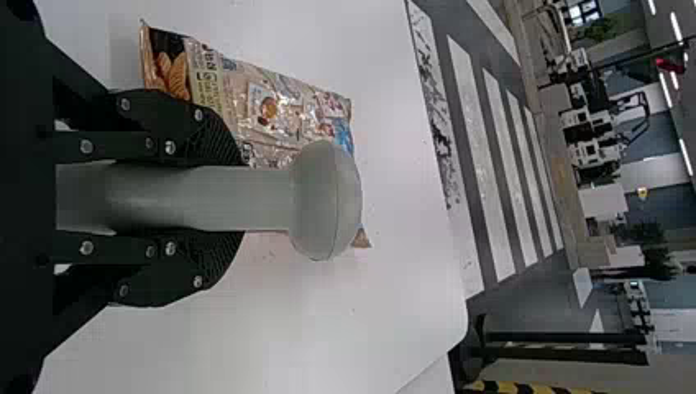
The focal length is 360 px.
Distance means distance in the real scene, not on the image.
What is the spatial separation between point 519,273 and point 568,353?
1686mm

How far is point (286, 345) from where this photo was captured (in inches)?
11.91

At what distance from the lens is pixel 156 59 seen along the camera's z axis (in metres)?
0.248

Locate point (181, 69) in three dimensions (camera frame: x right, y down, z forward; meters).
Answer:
(-0.118, -0.086, 0.243)

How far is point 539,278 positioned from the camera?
3.990m

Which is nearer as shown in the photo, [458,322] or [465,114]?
[458,322]

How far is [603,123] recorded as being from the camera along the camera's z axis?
26.844ft

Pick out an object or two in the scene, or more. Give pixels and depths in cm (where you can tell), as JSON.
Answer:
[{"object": "snack bag", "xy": [271, 104], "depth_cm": 28.3}, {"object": "grey scanner", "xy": [324, 199]}]

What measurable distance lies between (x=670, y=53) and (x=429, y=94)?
190.32 inches

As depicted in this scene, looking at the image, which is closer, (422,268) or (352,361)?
(352,361)

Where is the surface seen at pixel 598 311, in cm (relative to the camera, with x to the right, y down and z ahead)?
(484.9, 229.5, 700.3)

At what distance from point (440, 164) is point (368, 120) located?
2129 millimetres

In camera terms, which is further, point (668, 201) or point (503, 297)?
point (668, 201)

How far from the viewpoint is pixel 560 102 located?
19.632ft

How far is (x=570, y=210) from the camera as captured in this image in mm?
6200

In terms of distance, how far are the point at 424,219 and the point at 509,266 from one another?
10.072ft

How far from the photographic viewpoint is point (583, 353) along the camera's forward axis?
1789 mm

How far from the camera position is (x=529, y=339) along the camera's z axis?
2326 millimetres
